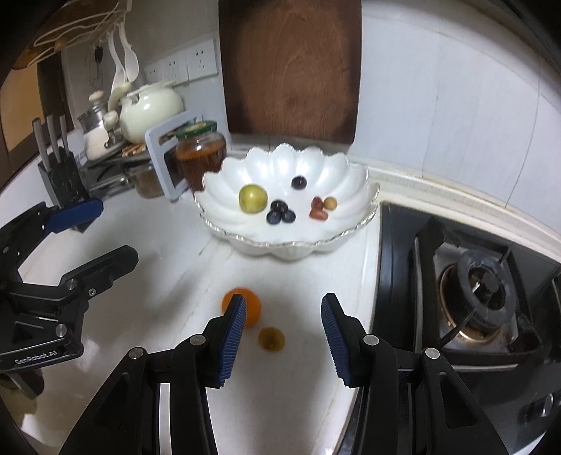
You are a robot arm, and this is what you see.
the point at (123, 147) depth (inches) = 15
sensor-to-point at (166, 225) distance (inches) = 15
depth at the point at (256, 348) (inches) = 8
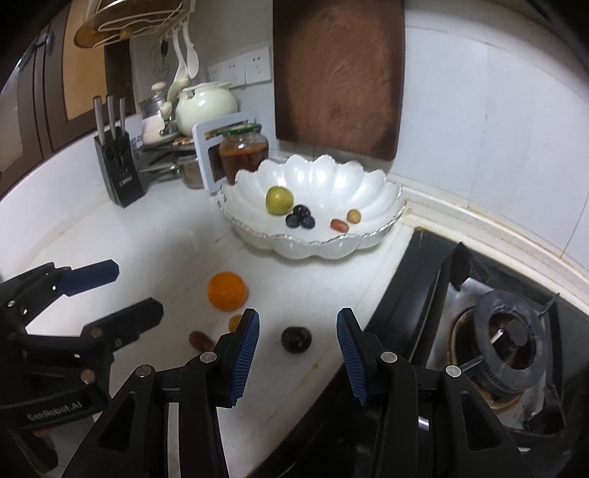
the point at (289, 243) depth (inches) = 9
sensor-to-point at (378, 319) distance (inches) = 9
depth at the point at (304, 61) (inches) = 13
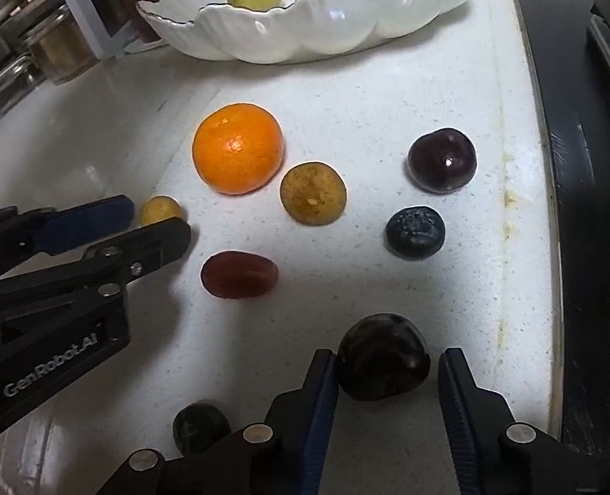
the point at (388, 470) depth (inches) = 4
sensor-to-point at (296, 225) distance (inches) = 7
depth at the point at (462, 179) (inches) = 6
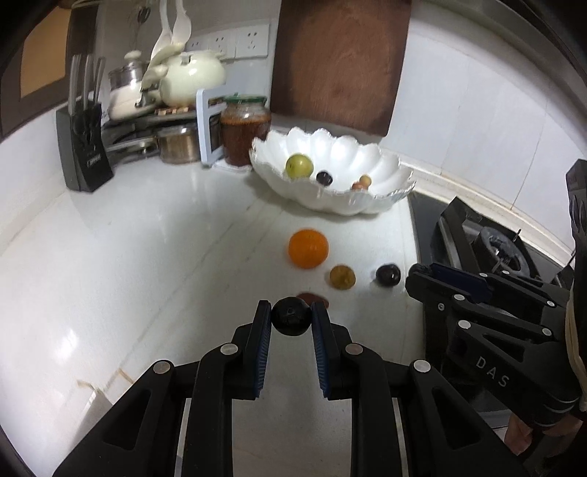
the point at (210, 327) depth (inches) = 8
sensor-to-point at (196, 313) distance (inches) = 8
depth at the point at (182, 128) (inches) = 15
